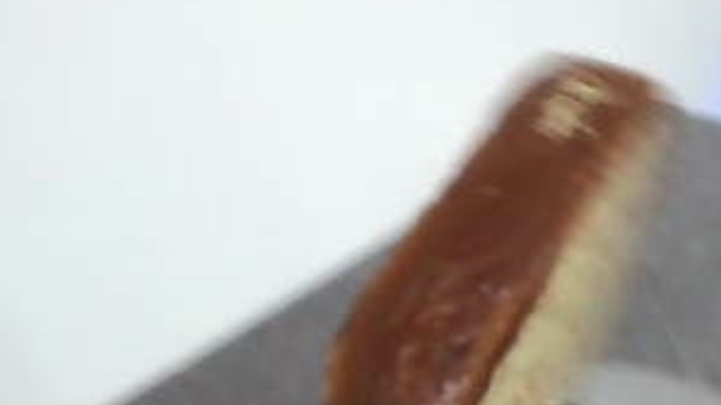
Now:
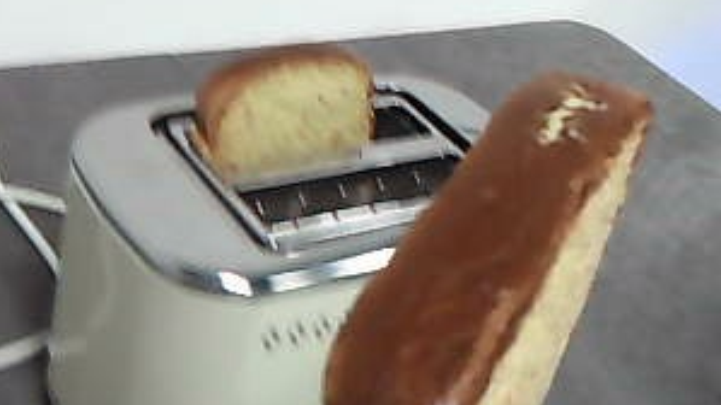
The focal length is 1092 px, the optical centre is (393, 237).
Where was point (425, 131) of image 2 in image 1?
out of view
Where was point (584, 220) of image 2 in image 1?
moved
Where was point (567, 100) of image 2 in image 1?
moved
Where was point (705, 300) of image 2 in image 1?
out of view
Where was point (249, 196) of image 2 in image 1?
out of view
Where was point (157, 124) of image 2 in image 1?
out of view
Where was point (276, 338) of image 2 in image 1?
out of view
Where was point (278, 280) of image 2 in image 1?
out of view
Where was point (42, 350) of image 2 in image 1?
out of view
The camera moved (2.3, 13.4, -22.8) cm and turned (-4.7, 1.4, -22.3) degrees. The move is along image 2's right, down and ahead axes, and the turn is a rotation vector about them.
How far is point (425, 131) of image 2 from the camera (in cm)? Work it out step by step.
Same point in image 1: out of view, so can't triangulate
Depth by eye ~ 60.2 cm
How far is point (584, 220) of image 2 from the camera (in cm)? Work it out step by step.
Same point in image 1: it moved, so can't triangulate
Depth by eye ~ 14.0 cm
